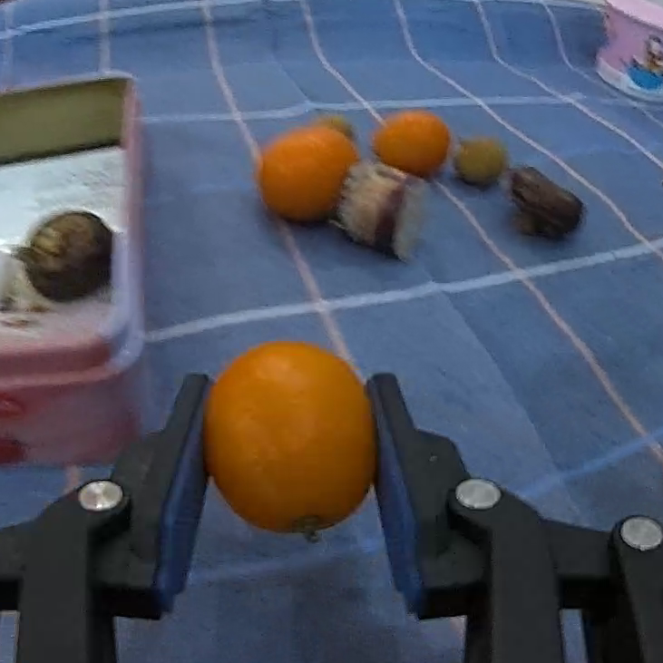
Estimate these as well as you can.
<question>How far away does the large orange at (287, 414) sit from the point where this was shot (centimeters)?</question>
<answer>About 9 cm</answer>
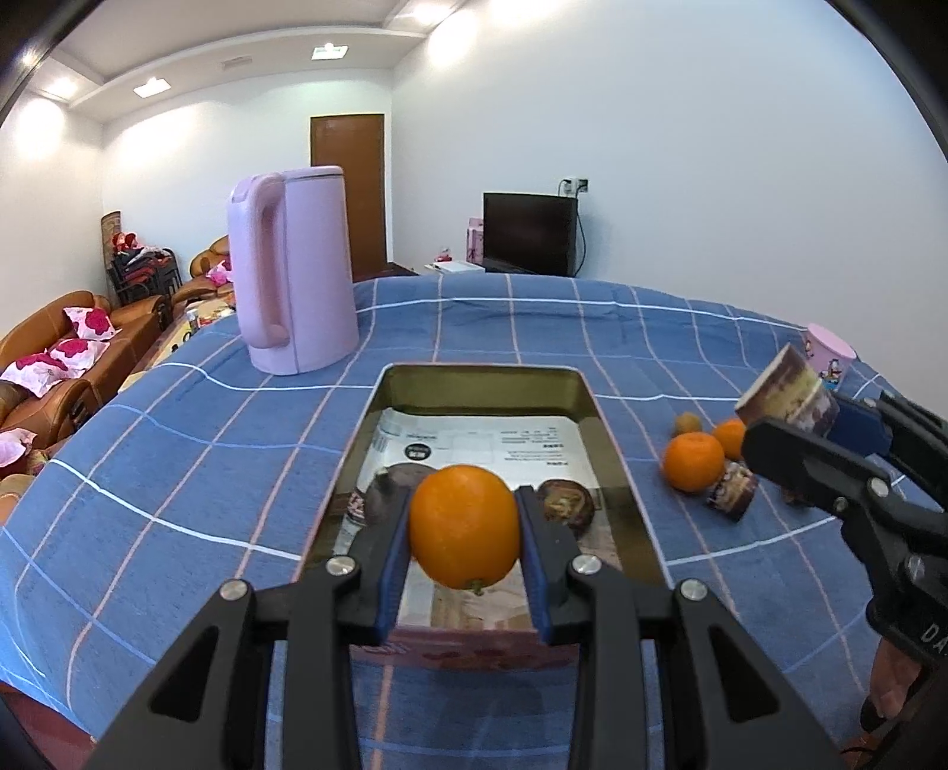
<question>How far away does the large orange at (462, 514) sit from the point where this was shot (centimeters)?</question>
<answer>About 9 cm</answer>
